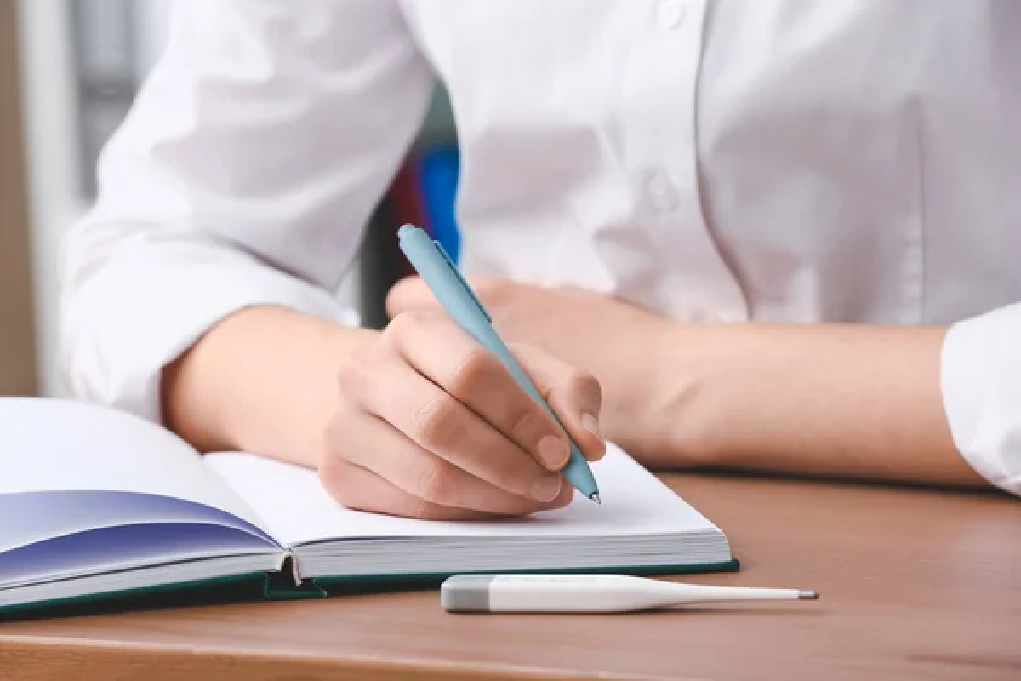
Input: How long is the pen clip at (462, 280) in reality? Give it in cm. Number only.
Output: 3.7
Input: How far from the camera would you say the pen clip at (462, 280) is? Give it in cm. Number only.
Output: 74.7
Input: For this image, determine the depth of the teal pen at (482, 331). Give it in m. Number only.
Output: 0.742
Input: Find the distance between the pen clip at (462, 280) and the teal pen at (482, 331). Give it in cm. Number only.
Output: 2.1
